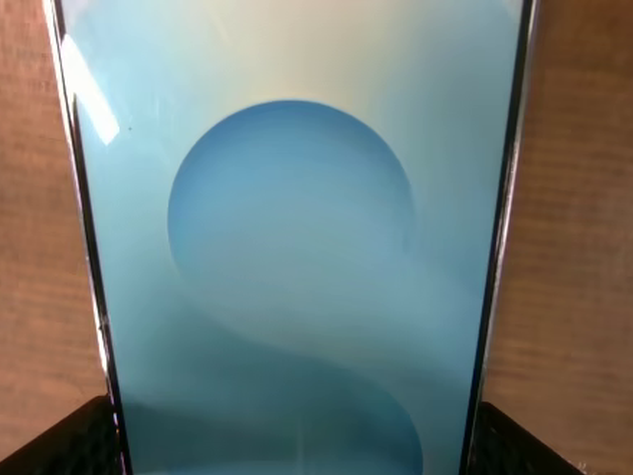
How far is the fingertip position from the phone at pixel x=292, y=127 (inches)? Return JSON.

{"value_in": 2}

